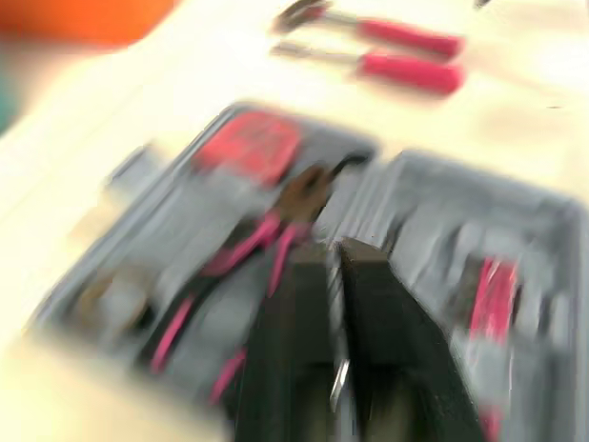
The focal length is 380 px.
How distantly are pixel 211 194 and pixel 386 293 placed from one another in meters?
0.18

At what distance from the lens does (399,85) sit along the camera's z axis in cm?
32.8

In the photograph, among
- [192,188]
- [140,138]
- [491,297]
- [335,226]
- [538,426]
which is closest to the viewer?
[538,426]

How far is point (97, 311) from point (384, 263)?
16.7 centimetres

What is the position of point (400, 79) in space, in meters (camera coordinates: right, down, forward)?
(0.093, -0.124, 0.325)

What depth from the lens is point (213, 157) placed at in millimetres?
246

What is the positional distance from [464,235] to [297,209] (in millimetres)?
96

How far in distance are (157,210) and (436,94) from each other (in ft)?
0.81

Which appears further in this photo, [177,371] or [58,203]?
[58,203]

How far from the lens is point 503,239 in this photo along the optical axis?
20.6 cm

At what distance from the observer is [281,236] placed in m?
0.21

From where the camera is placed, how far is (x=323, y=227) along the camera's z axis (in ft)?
0.71

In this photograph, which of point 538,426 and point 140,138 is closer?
point 538,426

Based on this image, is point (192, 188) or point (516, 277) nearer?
point (516, 277)

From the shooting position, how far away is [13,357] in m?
0.18

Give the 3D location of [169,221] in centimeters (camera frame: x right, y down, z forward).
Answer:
(-7.4, 0.0, 22.4)

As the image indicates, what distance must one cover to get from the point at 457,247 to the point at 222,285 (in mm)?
131

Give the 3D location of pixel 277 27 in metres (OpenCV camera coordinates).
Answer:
(-0.017, -0.203, 0.391)

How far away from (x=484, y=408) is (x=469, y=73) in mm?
295

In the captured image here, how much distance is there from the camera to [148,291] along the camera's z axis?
19.7cm

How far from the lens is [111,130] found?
11.47 inches

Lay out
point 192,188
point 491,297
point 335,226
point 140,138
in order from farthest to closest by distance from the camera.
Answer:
1. point 140,138
2. point 192,188
3. point 335,226
4. point 491,297

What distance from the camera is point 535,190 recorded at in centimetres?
22.7
